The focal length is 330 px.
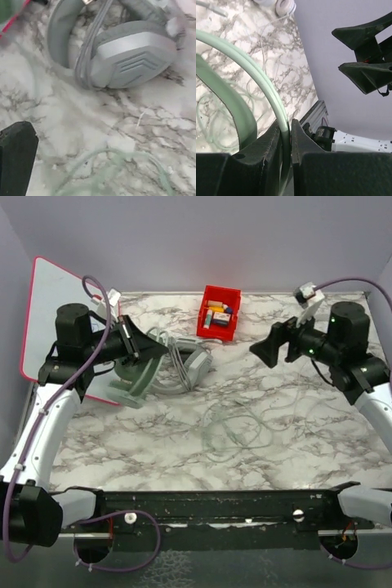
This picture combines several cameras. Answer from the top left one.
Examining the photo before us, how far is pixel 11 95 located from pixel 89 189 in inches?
7.80

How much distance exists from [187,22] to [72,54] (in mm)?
184

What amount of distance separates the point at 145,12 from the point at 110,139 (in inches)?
6.97

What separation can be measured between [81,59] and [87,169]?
0.487 ft

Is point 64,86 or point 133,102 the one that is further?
point 64,86

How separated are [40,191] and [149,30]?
0.261 m

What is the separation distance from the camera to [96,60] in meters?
0.418

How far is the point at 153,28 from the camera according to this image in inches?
15.46

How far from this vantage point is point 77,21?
546 mm

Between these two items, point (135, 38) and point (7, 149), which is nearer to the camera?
point (7, 149)

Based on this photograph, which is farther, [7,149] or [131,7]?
[131,7]

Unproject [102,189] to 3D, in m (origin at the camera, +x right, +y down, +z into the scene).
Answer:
(0.008, 0.119, 0.441)

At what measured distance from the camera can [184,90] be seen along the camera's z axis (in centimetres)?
45.0

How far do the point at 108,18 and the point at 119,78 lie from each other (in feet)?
0.355

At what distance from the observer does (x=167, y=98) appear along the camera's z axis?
0.454 meters

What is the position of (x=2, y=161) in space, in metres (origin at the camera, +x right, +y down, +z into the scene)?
(-0.032, 0.022, 0.119)

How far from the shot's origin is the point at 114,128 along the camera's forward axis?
46.5cm

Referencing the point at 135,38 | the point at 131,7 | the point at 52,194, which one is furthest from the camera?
the point at 52,194

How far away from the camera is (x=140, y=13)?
413mm

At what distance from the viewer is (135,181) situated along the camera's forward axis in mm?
430

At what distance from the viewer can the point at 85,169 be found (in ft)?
1.504

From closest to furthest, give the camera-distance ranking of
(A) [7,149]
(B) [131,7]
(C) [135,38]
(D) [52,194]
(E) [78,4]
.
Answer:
1. (A) [7,149]
2. (C) [135,38]
3. (B) [131,7]
4. (D) [52,194]
5. (E) [78,4]

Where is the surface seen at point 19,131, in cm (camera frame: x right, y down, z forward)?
(-3.0, 1.3, 13.5)
